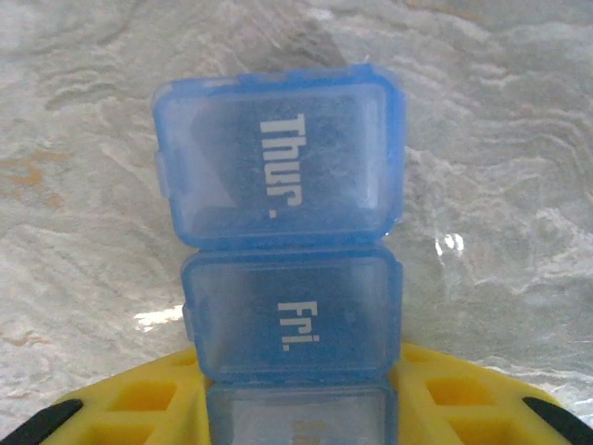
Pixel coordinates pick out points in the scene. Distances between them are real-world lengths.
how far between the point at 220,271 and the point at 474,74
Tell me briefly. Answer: 0.064 m or so.
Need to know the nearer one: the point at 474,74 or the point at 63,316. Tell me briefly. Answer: Should be the point at 474,74.
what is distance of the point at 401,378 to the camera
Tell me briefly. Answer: Around 0.075 m.
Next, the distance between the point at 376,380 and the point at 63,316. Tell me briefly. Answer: Best guess: 0.084 m.
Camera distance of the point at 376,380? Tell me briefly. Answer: Estimated at 0.072 m.
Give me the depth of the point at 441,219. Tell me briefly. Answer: Around 0.084 m.
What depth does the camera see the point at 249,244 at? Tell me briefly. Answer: Looks like 0.066 m.
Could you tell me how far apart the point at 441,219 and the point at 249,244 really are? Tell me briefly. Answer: Roughly 0.046 m.
